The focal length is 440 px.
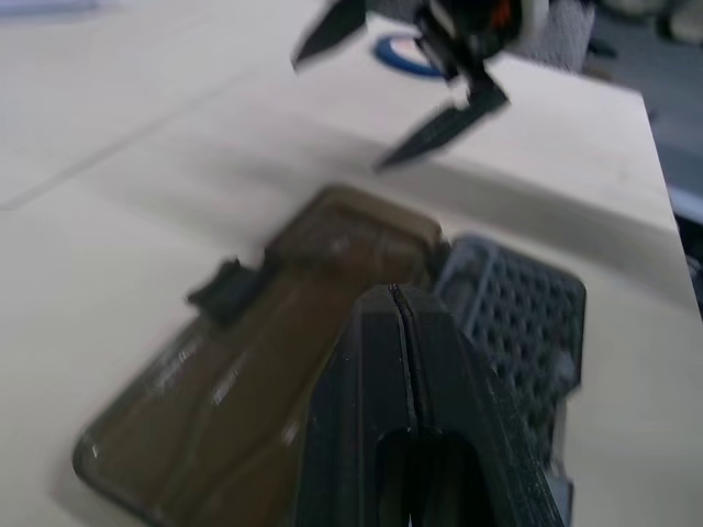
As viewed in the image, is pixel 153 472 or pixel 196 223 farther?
pixel 196 223

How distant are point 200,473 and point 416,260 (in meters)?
0.16

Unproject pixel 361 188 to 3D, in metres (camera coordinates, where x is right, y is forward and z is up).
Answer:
(0.008, 0.306, 0.055)

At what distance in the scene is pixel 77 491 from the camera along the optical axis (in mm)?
149

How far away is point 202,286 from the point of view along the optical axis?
0.732 ft

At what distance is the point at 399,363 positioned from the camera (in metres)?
0.07

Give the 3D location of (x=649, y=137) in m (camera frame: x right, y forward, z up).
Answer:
(0.341, 0.490, 0.147)

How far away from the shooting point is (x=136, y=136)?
31.7 cm

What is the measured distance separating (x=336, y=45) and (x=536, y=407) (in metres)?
0.22

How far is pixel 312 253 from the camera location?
0.25 metres

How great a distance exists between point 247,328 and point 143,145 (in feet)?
0.60

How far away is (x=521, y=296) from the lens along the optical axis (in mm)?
241

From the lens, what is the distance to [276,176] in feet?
1.00

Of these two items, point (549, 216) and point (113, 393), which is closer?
point (113, 393)

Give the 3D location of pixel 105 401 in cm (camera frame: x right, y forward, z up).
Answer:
(-9.9, 17.4, -5.5)

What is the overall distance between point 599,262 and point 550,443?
0.16 meters

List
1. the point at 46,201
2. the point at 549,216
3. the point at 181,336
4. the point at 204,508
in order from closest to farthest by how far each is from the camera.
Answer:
the point at 204,508 → the point at 181,336 → the point at 46,201 → the point at 549,216

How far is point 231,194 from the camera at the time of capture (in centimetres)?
28.2

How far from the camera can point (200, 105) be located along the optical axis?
364 mm

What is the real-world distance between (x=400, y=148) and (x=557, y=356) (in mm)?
134

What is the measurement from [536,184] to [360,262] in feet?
0.64

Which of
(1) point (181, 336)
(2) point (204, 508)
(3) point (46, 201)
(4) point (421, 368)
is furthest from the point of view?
(3) point (46, 201)
